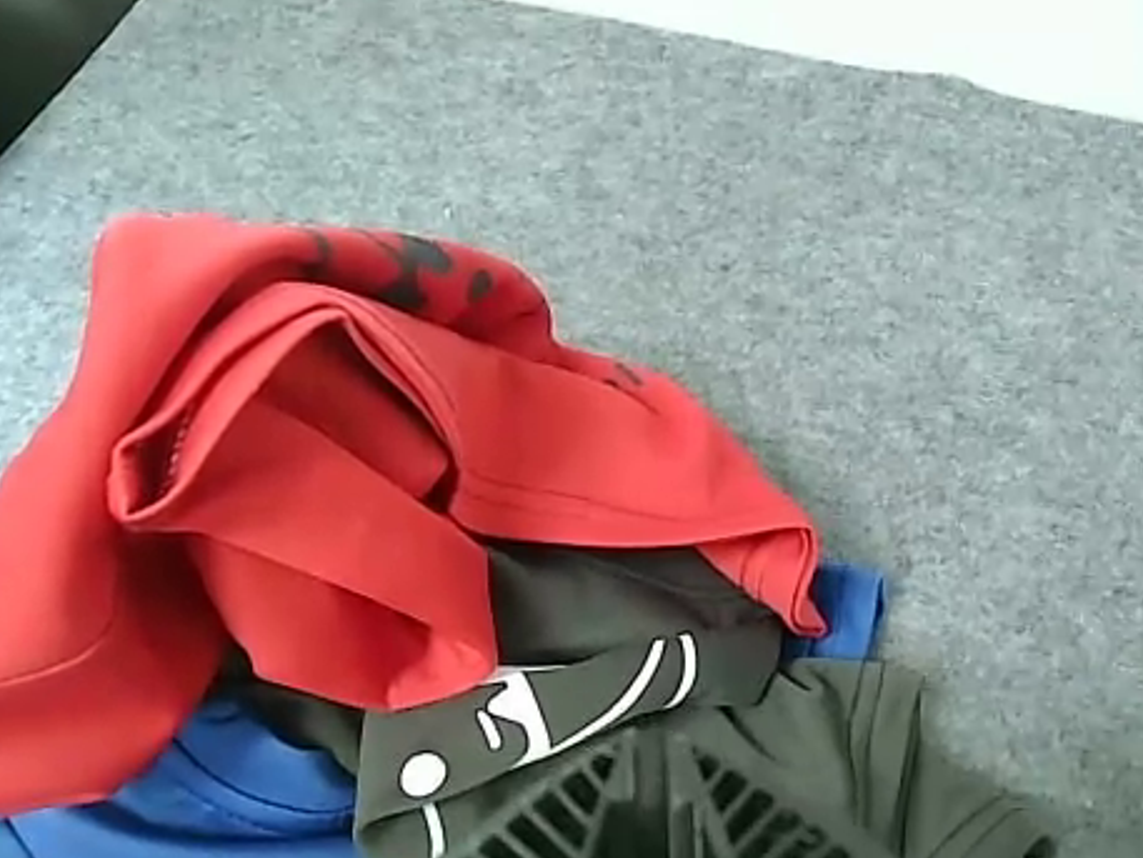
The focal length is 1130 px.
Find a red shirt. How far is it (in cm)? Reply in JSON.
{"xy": [296, 421], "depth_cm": 22.3}
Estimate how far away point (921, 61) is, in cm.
48.8
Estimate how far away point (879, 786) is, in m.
0.324
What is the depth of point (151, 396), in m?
0.204
